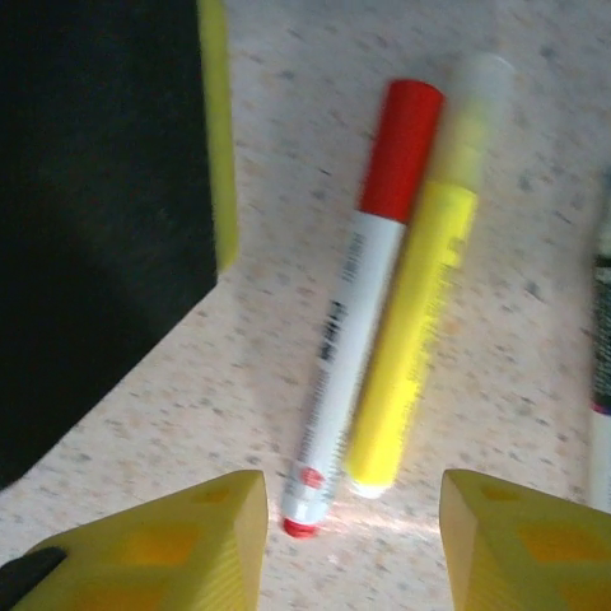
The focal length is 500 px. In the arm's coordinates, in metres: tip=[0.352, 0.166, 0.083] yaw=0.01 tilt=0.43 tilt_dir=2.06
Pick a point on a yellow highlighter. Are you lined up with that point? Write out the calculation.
Yellow highlighter: at (484, 77)
Spot straight below the gripper: (391, 410)
Gap right in the picture ≈ 0.027 m
Gap up in the picture ≈ 0.099 m
Picture right, in the arm's axes = (cos(yaw), sin(yaw)) = (cos(0.01), sin(0.01)) = (1.000, 0.010)
Picture up, in the arm's axes = (-sin(yaw), cos(yaw)) = (-0.010, 1.000)
Move = gap right × picture right + gap up × picture up = 0.027 × (1.000, 0.010) + 0.099 × (-0.010, 1.000) = (0.026, 0.099) m
New position = tip + move = (0.352, 0.166) + (0.026, 0.099) = (0.378, 0.265) m
Length of the move = √(0.026² + 0.099²) = 0.102 m
Lined up (within 0.02 m)? 0.102 ≥ 0.02, so no
